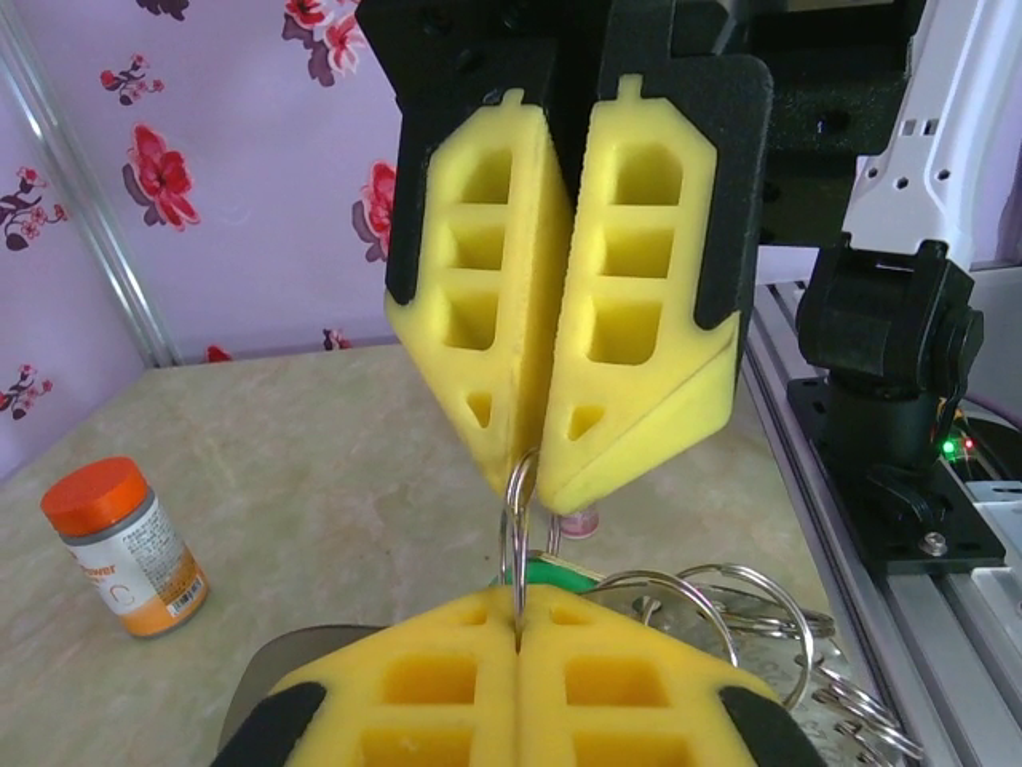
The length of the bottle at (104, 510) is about 11cm.
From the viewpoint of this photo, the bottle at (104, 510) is 35cm away.
